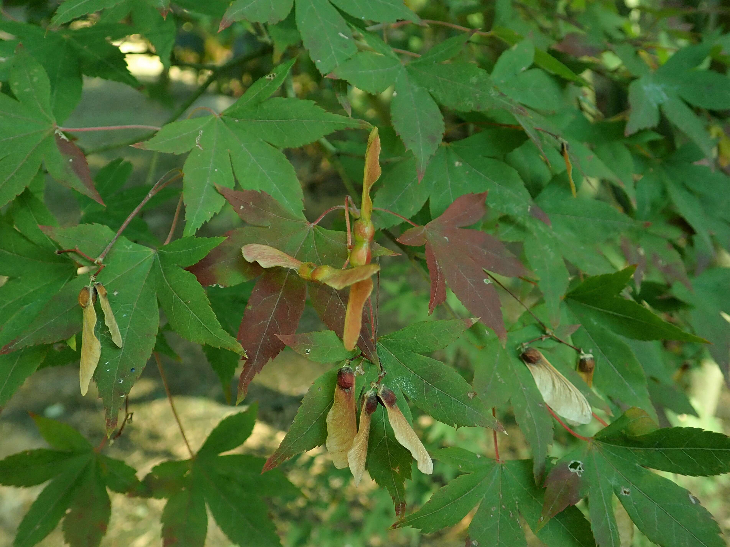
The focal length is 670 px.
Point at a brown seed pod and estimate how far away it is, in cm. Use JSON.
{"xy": [88, 340], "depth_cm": 12.3}
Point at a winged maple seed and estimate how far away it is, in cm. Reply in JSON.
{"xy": [362, 245], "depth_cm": 12.1}
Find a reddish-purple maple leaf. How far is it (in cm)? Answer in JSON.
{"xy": [277, 283], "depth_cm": 13.1}
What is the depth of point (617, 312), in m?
0.157
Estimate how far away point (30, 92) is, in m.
0.146
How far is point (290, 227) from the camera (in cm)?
13.5
